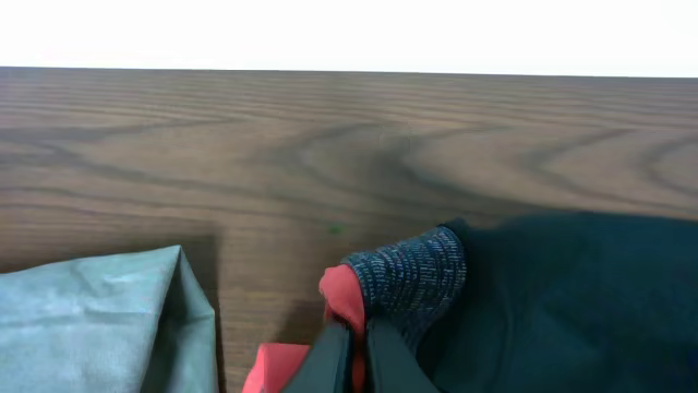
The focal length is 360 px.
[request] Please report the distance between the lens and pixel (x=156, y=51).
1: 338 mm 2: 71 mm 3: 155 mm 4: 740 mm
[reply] 1
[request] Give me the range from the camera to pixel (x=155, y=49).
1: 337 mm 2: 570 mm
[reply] 1
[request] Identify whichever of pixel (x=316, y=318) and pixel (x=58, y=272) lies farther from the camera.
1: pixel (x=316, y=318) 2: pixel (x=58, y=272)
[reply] 1
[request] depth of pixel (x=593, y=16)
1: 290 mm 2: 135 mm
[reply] 1
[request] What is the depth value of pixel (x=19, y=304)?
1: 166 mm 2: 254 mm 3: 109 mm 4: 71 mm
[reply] 1
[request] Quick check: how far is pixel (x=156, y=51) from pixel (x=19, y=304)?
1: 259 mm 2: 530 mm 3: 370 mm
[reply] 1
